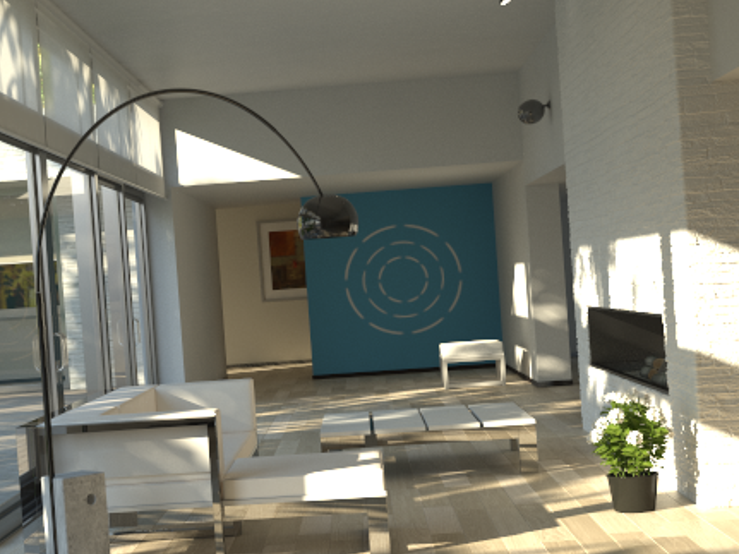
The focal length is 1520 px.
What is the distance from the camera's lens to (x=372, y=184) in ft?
55.3

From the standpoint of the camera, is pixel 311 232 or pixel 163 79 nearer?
pixel 311 232

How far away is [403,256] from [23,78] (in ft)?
33.0

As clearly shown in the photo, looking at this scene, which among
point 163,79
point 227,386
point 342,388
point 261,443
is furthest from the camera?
point 342,388

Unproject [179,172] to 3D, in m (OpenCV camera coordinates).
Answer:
(-1.87, -1.02, 14.82)

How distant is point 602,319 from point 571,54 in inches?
70.0

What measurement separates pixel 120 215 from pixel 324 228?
6200mm

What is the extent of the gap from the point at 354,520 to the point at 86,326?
11.9 feet

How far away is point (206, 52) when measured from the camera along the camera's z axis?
39.6 ft

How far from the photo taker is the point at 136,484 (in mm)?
6356

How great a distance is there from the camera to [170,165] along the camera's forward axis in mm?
14816

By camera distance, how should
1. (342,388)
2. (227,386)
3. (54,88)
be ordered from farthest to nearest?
(342,388) → (54,88) → (227,386)

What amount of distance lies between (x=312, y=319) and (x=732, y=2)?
1193cm

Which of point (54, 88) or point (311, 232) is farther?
point (54, 88)

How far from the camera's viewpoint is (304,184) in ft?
52.4

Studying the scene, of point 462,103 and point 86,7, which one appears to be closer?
point 86,7

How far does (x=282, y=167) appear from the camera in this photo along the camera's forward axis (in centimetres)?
1482

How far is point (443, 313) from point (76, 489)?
1259 cm

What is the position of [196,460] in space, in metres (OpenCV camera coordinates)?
(-0.73, 0.77, 6.34)

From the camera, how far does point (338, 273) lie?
18.3 meters

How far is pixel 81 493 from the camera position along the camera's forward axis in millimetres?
5872

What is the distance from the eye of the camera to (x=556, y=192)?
14849mm

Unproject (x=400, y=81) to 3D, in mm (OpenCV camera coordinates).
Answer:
(288, -1889, 14839)
